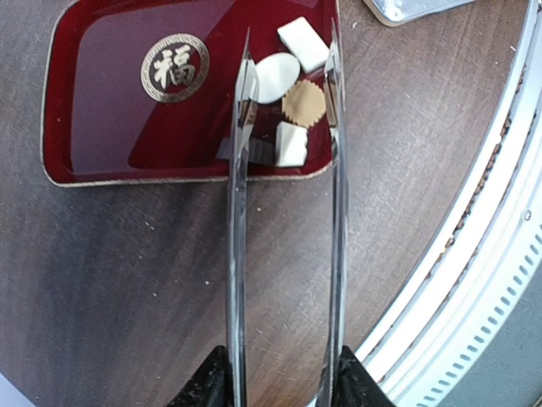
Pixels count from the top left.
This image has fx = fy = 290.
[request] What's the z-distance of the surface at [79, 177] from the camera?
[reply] 191 millimetres
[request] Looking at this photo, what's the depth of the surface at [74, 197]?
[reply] 202 millimetres
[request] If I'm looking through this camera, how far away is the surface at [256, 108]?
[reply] 173 millimetres
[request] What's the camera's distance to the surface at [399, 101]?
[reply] 184 millimetres
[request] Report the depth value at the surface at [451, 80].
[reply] 179 millimetres
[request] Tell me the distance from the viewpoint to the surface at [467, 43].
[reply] 173 millimetres
